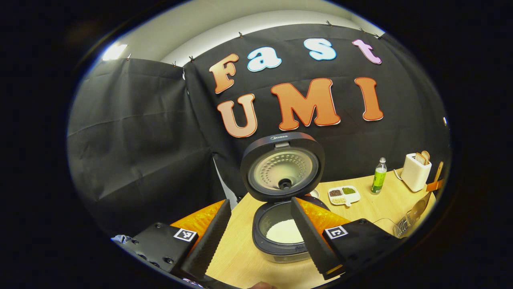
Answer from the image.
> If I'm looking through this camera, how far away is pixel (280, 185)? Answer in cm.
approximately 37.9 cm
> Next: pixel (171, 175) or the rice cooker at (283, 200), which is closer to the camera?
the rice cooker at (283, 200)
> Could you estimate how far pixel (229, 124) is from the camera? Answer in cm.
approximately 95.9 cm
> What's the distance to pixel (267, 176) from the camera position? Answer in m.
approximately 0.373 m
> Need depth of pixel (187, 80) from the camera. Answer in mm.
approximately 943 mm
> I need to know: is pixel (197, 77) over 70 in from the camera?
no
